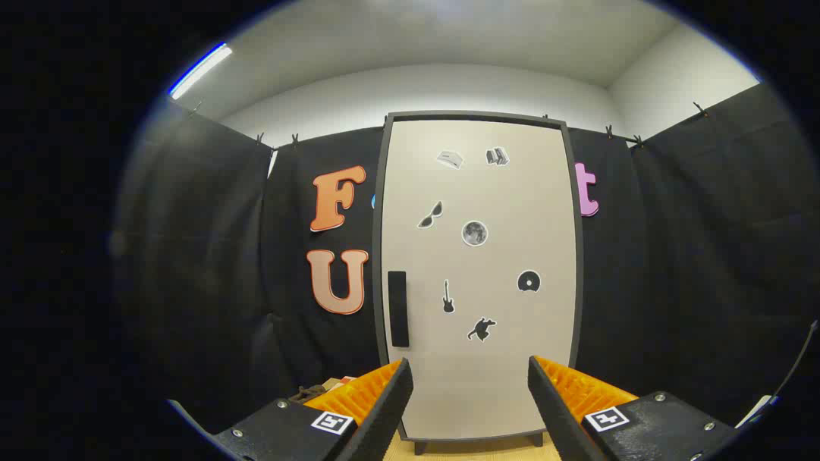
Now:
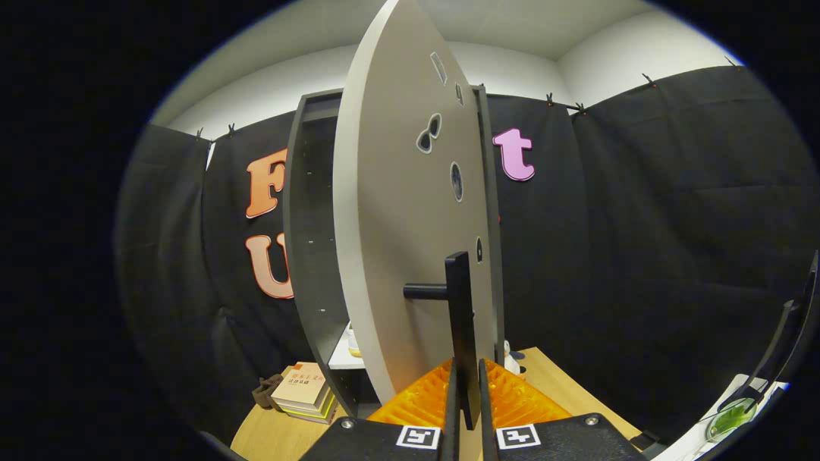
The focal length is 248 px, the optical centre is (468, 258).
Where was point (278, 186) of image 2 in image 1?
[346, 204]
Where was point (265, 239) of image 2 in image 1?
[329, 255]
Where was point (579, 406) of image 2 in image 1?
hidden
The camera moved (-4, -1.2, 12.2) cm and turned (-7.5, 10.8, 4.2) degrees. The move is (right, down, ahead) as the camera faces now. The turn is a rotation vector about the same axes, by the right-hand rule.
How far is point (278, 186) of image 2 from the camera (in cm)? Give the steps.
In image 1: (346, 204)
Lens distortion: too large to triangulate
Estimated depth ≈ 71.0 cm
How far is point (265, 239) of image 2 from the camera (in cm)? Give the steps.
In image 1: (329, 255)
Lens distortion: too large to triangulate
Estimated depth ≈ 72.1 cm
